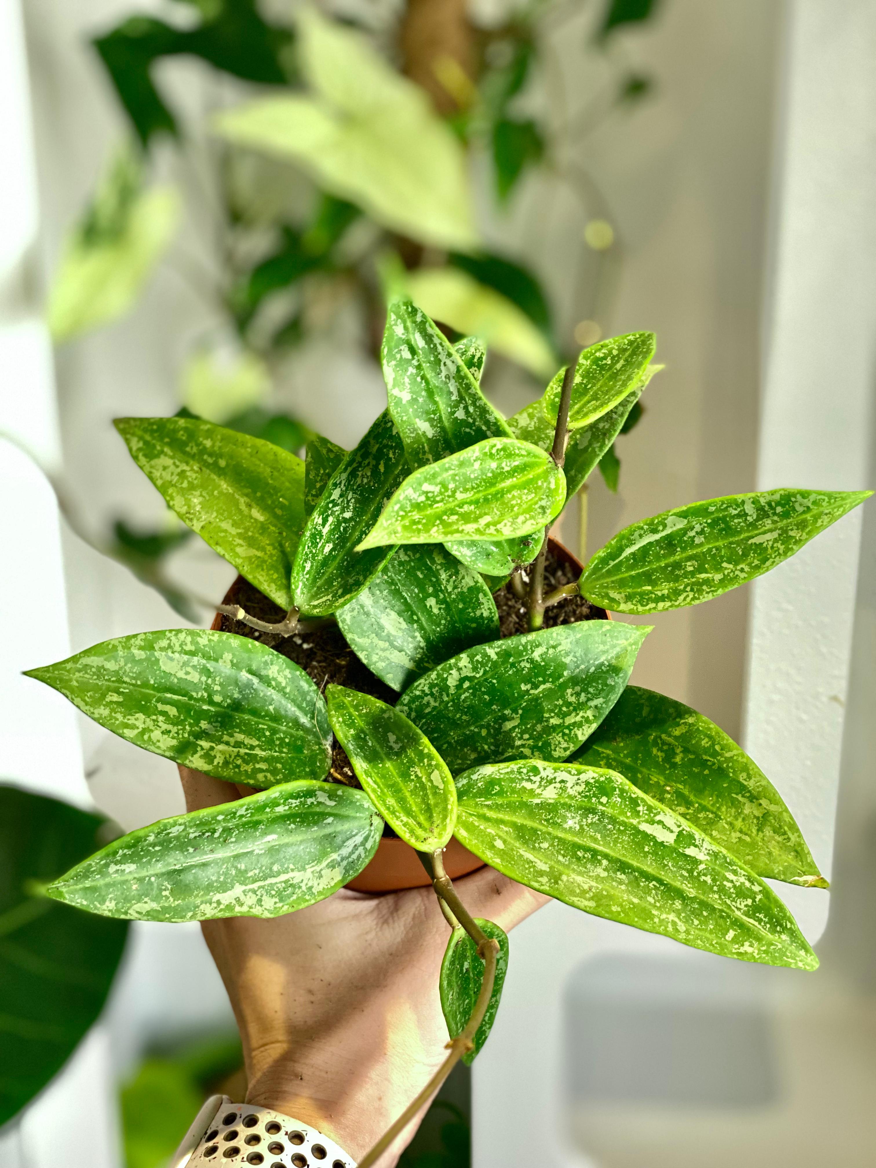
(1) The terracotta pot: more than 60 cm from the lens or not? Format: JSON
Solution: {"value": false}
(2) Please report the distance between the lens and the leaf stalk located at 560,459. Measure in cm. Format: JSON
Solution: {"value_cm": 32.9}
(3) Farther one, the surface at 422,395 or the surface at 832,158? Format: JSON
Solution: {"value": "surface at 832,158"}
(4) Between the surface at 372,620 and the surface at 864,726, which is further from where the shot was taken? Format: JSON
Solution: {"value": "surface at 864,726"}
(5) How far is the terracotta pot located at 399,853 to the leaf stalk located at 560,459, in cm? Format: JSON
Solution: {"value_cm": 12.1}
